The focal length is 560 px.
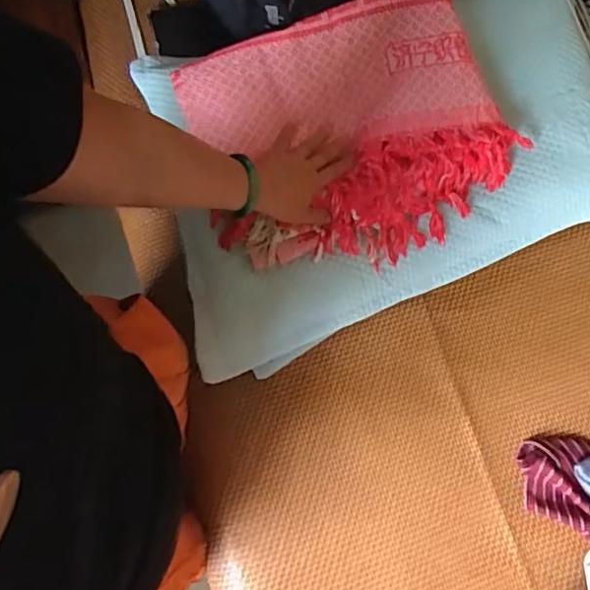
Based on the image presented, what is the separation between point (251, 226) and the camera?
2.387 feet

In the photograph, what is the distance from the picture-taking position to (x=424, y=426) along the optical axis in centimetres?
87.1

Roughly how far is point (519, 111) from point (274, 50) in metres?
0.357

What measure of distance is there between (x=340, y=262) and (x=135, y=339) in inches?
11.63

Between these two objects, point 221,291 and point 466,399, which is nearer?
point 221,291

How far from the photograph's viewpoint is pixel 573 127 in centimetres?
72.6

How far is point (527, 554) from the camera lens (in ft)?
2.751

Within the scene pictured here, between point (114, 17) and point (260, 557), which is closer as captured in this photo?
point (260, 557)

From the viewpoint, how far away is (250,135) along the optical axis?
721 millimetres

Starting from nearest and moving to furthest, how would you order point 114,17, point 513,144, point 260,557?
1. point 513,144
2. point 260,557
3. point 114,17

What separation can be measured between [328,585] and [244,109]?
65.1 centimetres

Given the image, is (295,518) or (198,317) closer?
(198,317)

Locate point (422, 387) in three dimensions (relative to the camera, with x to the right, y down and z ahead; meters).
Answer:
(0.197, 0.134, 0.878)

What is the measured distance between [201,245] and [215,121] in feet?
0.535

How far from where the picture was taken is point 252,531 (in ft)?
2.763

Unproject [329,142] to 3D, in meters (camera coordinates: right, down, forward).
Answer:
(0.047, -0.211, 0.740)

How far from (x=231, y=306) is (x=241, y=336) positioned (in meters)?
0.040

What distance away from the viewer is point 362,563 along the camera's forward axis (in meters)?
0.848

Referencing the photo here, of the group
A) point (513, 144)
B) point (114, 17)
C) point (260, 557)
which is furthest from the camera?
point (114, 17)

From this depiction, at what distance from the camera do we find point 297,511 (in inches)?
33.49

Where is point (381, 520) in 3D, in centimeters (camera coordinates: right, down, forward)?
(12.7, 30.8, 85.2)

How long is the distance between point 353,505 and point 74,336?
59.1 centimetres

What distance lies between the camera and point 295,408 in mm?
884
